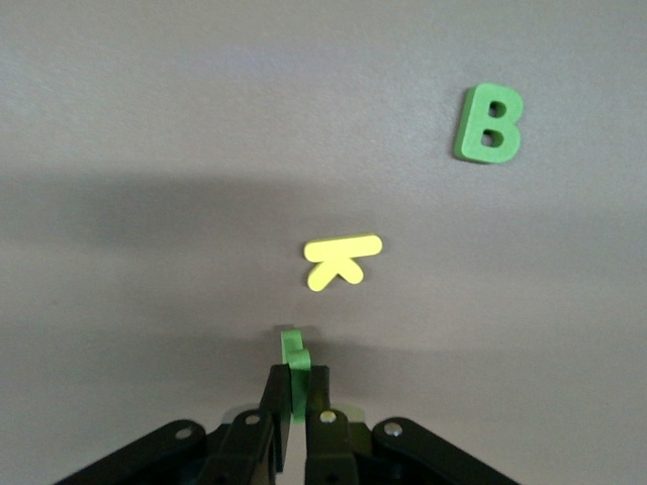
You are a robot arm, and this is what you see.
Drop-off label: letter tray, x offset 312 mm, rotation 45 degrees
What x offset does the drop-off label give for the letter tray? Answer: The label gives an x offset of 312 mm.
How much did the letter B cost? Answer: Can't tell from the photo.
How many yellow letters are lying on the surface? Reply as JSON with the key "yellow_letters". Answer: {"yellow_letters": 1}
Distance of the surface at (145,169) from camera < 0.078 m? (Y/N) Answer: N
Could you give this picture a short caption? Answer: Gripper and colourful letters on grey
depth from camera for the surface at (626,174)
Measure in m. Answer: 0.176 m
